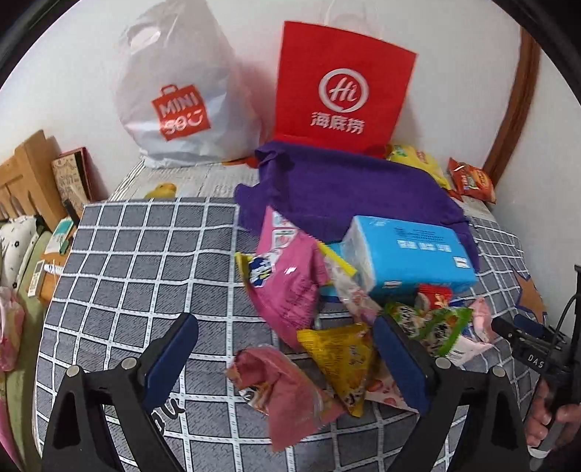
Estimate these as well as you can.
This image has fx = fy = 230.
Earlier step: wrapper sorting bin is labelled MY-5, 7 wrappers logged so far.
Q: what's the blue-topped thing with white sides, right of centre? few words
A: A blue and white box
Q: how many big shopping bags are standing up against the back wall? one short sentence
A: There are two big shopping bags against the back wall.
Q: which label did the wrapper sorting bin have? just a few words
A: MY-5
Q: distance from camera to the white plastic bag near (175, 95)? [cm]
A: 27.5
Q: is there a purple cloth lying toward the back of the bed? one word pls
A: Yes
